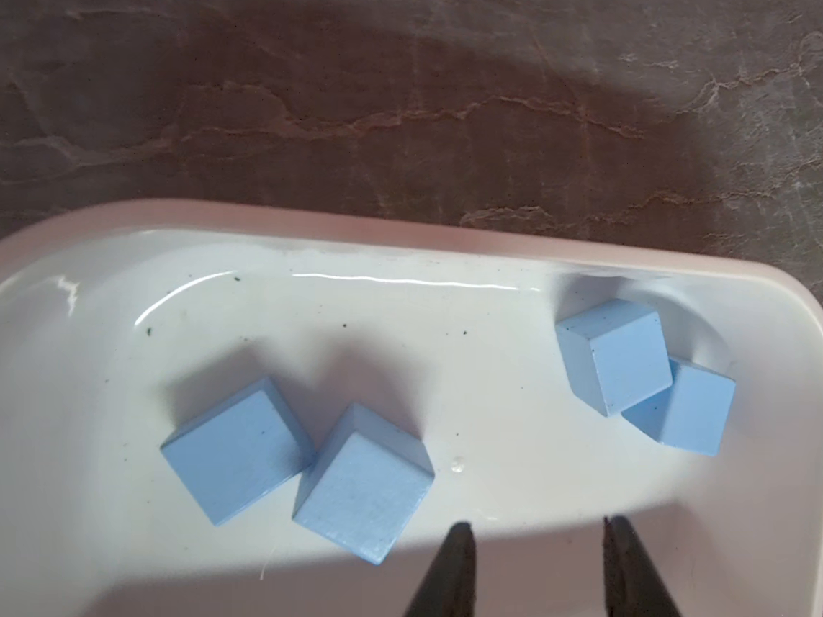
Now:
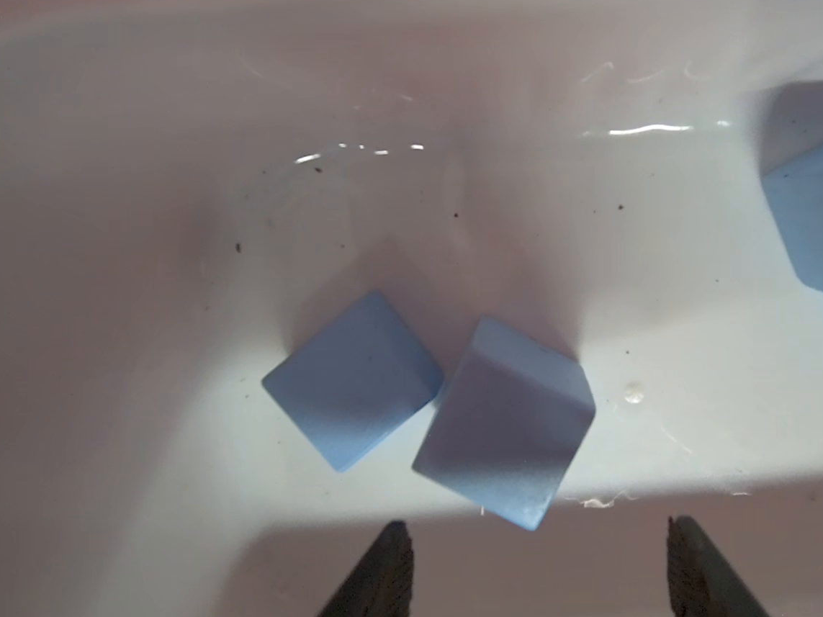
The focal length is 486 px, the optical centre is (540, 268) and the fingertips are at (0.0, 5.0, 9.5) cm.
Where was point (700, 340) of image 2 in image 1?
[506, 428]
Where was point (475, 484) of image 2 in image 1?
[340, 530]
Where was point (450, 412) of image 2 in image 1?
[327, 474]
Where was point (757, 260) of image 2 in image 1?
[547, 377]
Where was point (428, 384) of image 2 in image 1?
[305, 453]
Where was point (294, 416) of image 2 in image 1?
[184, 477]
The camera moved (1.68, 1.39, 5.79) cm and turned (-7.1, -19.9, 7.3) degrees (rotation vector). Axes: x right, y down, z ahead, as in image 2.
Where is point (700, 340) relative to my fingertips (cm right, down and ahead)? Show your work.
Match in image 1: (506, 428)
Lens distortion: small, but non-square pixels can throw off triangulation
Estimated depth ≈ 13.1 cm
Right of the camera = (x − centre x) × depth / focal length = (700 − 540) × 13.1 / 486 = 4.3 cm
Down from the camera = (y − centre y) × depth / focal length = (340 − 268) × 13.1 / 486 = 1.9 cm
From the fingertips = (right, down, depth) − fingertips = (4.3, 1.9, 13.1) − (0.0, 5.0, 9.5) = (4.3, -3.1, 3.6) cm
If I closed now, would that point be between the fingertips? no
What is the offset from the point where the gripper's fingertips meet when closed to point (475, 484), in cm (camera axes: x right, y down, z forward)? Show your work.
Match in image 1: (340, 530)
Lens distortion: small
Corrected for the turn = (340, 530) rotated by (7.1, 19.9, -7.3) degrees = (551, 453)
Parallax in x = 551 − 475 = 76 px
Pixels from centre = 551 − 540 = 11 px
Depth = (focal length × move right − pixels from centre × move ahead) / parallax = (486 × 1.68 − 11 × 5.79) / 76 = (816.48 − 63.69) / 76 = 752.79 / 76 = 9.9 cm
Right of the camera ≈ -1.3 cm
Down from the camera ≈ 4.1 cm
From the fingertips = (right, down, depth) − fingertips = (-1.3, 4.1, 9.9) − (0.0, 5.0, 9.5) = (-1.3, -0.9, 0.4) cm
If I closed now, would that point be between the fingertips? maybe
